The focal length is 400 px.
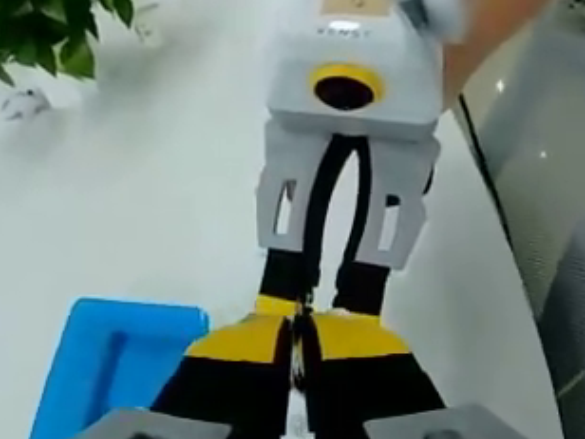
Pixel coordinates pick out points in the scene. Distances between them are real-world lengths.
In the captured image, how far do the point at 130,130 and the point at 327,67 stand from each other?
0.490 m

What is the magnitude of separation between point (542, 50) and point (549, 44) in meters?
0.011

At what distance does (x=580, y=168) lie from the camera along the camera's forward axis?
0.284m

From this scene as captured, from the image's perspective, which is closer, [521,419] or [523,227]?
[521,419]

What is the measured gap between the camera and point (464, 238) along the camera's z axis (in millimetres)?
332

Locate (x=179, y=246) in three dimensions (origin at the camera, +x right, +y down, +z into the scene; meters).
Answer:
(-0.111, 0.029, 0.388)

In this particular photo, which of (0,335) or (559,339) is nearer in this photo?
(559,339)

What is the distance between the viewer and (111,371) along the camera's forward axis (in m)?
0.303

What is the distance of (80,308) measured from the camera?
29.2 cm

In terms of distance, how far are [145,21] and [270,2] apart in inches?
11.13

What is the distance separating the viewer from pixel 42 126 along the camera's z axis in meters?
0.614

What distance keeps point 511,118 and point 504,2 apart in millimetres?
182

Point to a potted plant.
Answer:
[50, 0]

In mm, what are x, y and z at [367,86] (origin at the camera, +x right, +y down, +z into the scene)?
(27, -46, 134)

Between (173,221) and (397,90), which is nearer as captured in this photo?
(397,90)

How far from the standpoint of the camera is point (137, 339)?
0.321 m

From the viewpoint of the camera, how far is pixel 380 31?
122 millimetres

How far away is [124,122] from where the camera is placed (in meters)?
0.563
